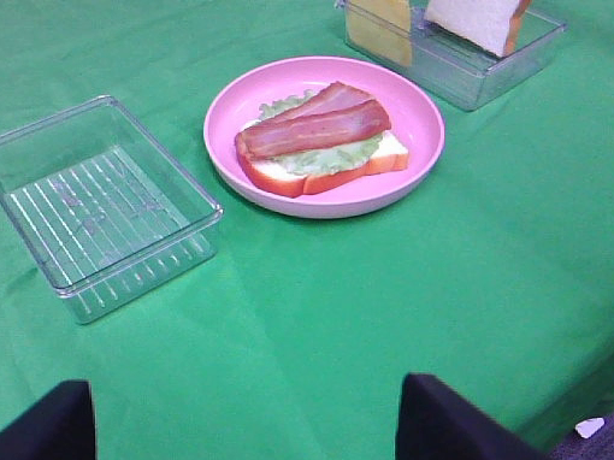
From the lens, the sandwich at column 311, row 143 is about 51.1 centimeters away.
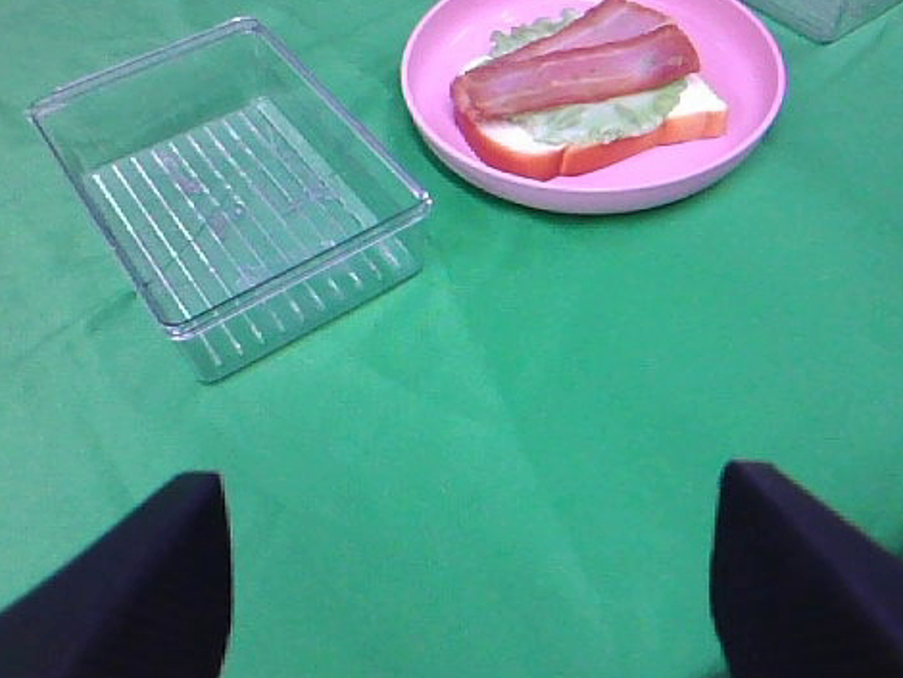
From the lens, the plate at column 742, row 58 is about 54.6 centimeters away.
